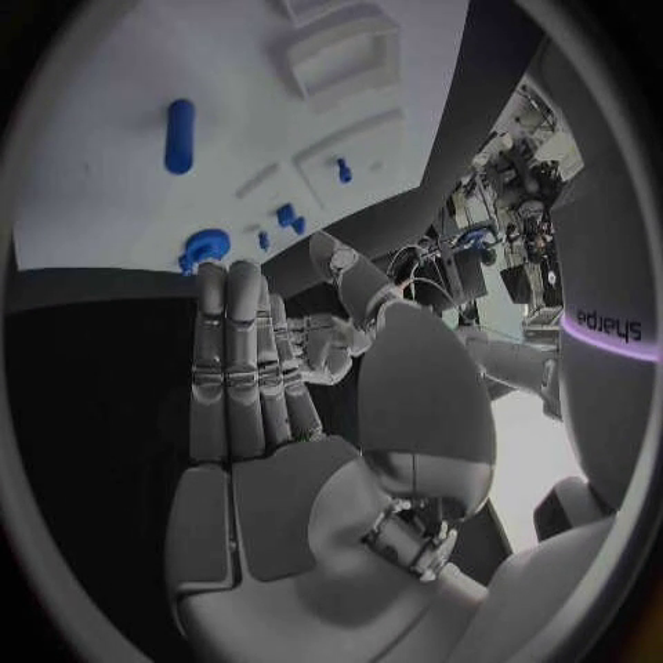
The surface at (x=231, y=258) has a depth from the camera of 28 centimetres.
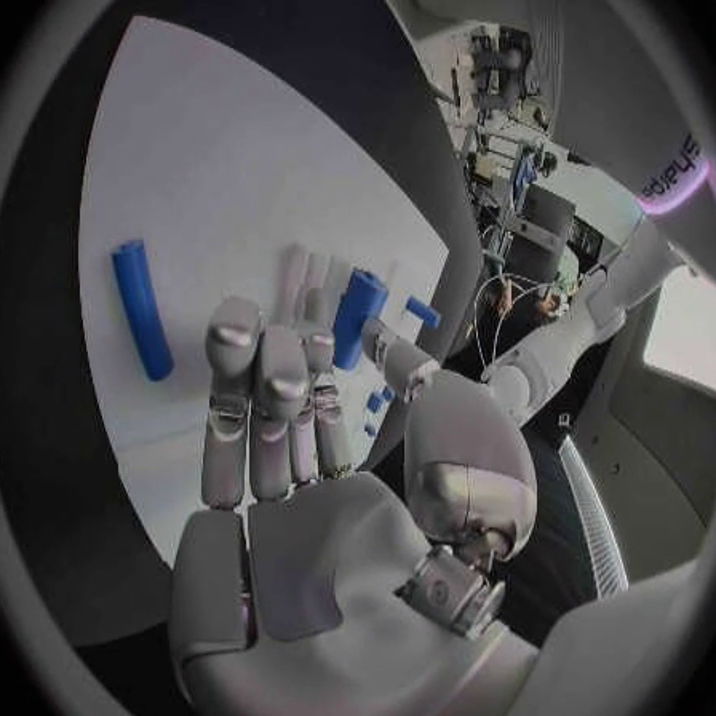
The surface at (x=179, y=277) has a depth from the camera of 8 centimetres.
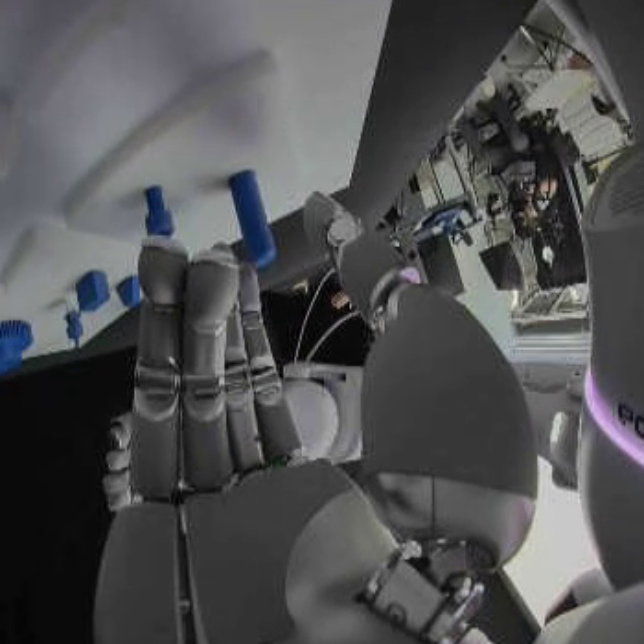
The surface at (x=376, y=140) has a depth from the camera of 17 centimetres.
